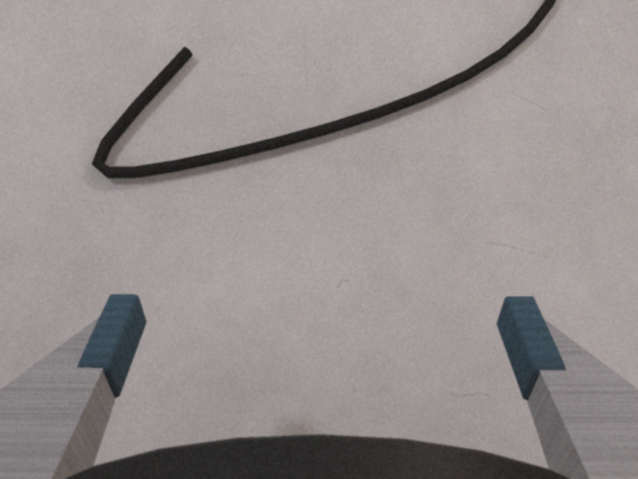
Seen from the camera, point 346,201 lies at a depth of 16.7 centimetres.
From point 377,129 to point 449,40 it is 4.5 centimetres.
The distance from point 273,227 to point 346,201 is 2.6 centimetres.
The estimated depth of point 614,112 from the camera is 18.5 centimetres.
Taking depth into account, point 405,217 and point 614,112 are 9.1 centimetres apart.
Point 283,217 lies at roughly 16.4 centimetres from the camera.
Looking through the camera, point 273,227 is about 16.3 centimetres away.
